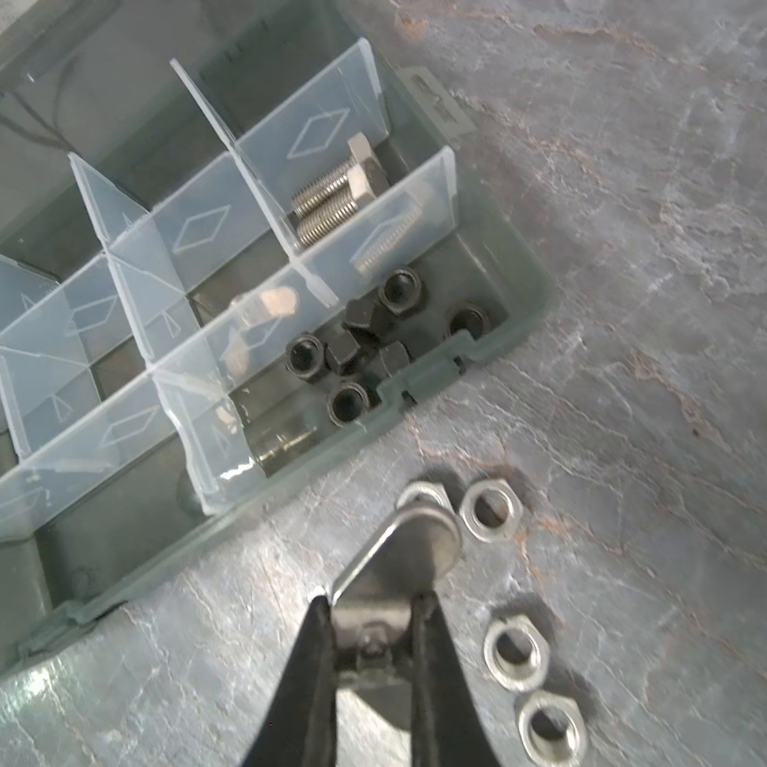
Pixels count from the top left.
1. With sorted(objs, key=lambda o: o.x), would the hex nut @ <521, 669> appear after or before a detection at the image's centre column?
After
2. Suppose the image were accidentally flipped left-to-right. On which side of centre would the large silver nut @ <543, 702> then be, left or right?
Left
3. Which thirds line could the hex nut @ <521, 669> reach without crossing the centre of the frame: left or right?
Right
